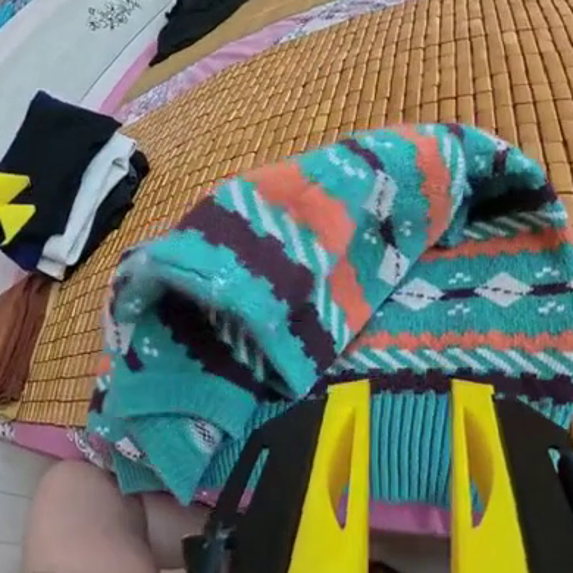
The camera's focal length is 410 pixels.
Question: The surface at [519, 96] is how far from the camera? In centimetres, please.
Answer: Around 45.4 cm.

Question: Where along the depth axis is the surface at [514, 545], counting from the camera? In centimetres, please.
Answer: Around 5.4 cm.

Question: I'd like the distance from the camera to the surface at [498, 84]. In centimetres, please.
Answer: Around 48.5 cm.

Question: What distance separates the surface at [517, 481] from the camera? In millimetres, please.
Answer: Around 67 mm.

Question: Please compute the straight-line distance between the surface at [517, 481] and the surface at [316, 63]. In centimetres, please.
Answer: Around 86.2 cm.

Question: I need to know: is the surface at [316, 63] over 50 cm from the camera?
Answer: Yes.

